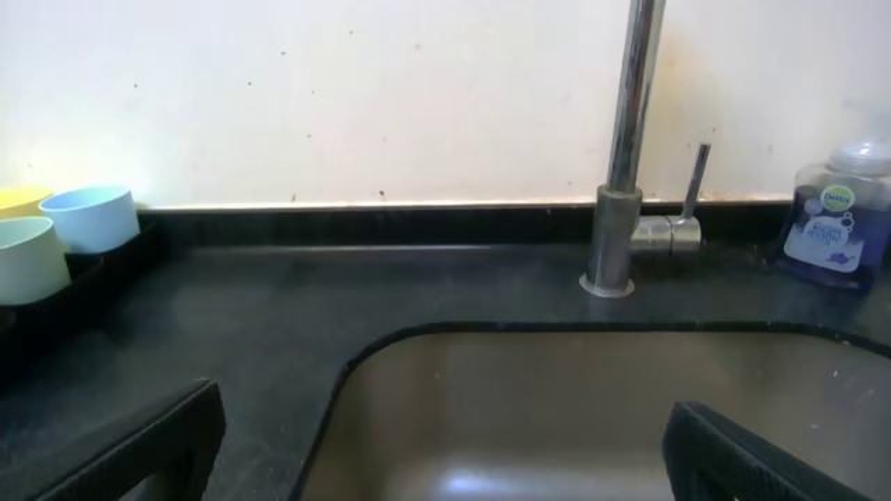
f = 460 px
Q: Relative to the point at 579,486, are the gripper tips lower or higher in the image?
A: The gripper tips are higher in the image.
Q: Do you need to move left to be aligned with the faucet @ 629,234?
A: nope
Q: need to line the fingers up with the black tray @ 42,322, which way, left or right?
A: Left, as far as I can tell.
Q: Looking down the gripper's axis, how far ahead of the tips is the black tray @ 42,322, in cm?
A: It's 21.4 centimeters.
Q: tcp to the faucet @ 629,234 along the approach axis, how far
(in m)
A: Roughly 0.282 meters.
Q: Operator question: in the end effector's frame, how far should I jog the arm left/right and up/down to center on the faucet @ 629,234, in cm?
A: The sideways and vertical offset from the gripper's axis to the faucet @ 629,234 is 15.3 centimeters to the right and 9.1 centimeters down.
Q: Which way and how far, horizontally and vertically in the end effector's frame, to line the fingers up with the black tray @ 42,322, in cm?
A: The gripper should go 32.1 centimeters to the left and 14.0 centimeters down.
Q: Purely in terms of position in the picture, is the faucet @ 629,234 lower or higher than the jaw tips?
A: In the picture, the faucet @ 629,234 appears higher than the jaw tips.
